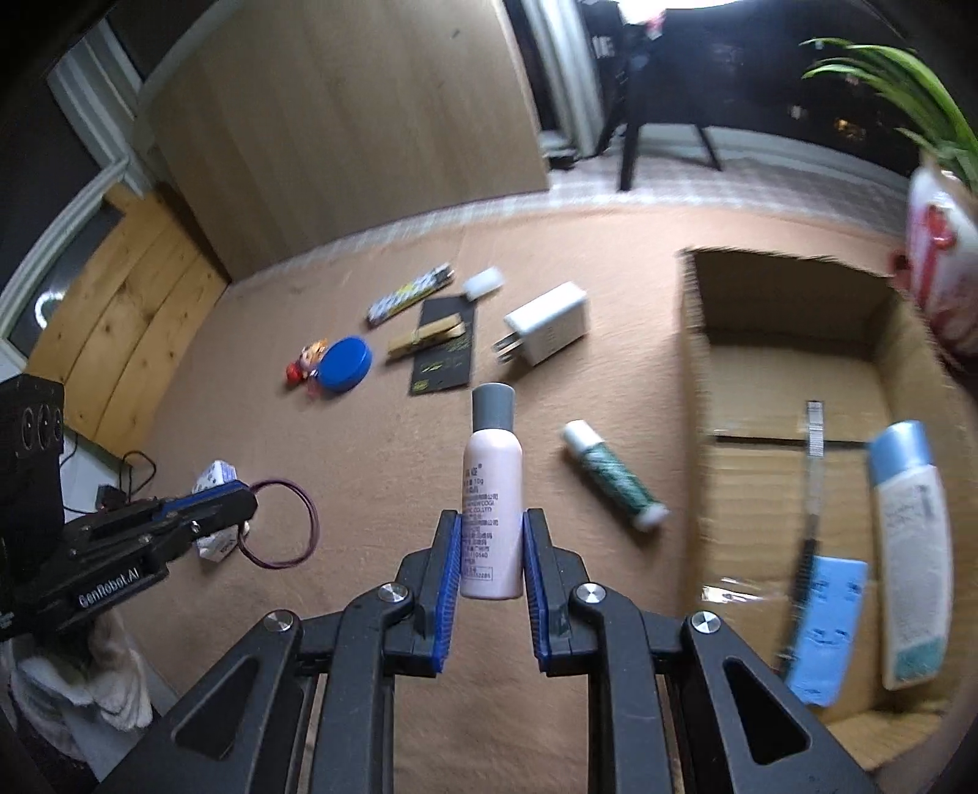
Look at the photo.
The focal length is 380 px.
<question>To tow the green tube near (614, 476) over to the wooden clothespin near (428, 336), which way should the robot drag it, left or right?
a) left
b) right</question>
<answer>a</answer>
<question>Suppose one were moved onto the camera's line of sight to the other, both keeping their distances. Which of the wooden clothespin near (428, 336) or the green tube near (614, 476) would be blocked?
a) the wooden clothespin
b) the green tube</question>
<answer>a</answer>
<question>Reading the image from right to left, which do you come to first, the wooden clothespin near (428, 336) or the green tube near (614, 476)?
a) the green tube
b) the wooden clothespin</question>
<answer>a</answer>
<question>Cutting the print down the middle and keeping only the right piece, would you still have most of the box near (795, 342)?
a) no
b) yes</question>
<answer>b</answer>
